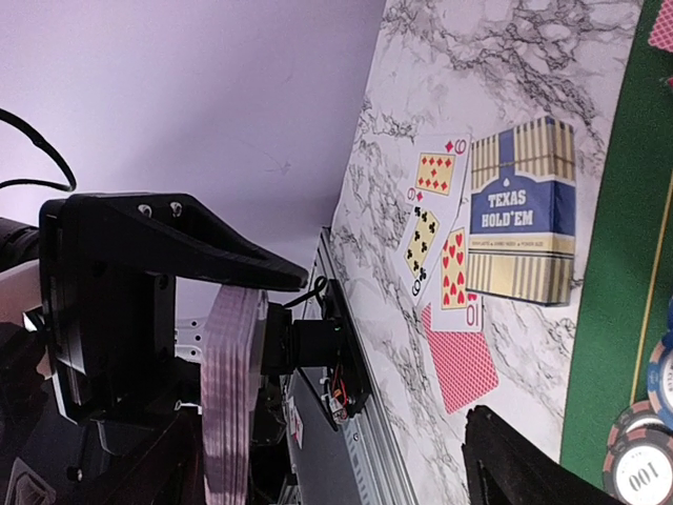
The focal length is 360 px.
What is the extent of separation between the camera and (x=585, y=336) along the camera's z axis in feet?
0.439

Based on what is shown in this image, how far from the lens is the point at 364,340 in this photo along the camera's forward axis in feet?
1.313

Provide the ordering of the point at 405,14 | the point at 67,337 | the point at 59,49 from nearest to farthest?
the point at 67,337, the point at 405,14, the point at 59,49

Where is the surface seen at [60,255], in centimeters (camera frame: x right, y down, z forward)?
(-9.8, 0.2, 10.8)

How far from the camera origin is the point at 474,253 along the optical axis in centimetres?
19.7

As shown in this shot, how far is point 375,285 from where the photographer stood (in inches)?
15.06

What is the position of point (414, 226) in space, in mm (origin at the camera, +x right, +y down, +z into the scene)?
(75, -20, 309)

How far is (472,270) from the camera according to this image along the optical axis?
0.650 ft

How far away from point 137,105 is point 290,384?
0.659 metres

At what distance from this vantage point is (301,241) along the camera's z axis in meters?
0.636

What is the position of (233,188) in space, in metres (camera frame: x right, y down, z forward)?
(-0.149, -0.097, 0.556)

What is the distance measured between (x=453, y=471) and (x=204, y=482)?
20.1cm

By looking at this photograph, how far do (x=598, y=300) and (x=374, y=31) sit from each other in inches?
17.86

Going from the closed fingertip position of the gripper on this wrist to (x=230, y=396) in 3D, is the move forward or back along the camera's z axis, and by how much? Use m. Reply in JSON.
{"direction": "back", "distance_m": 0.020}

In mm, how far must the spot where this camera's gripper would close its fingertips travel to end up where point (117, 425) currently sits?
92

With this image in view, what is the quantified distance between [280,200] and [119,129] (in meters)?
0.281

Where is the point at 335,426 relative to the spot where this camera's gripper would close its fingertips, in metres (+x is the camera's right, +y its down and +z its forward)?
(0.009, 0.178, 0.342)

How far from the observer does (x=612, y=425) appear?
0.109 m

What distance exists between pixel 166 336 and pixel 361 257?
29.1 centimetres

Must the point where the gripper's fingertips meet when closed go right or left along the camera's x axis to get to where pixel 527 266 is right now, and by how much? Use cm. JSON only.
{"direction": "right", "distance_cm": 9.4}

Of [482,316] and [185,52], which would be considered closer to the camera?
[482,316]

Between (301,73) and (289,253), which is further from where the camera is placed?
(289,253)

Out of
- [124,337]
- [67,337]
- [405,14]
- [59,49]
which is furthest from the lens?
[59,49]

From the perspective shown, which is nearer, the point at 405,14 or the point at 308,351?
the point at 405,14

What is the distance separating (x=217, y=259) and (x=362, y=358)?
1.069ft

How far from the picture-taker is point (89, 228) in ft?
0.341

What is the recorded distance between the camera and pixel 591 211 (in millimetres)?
138
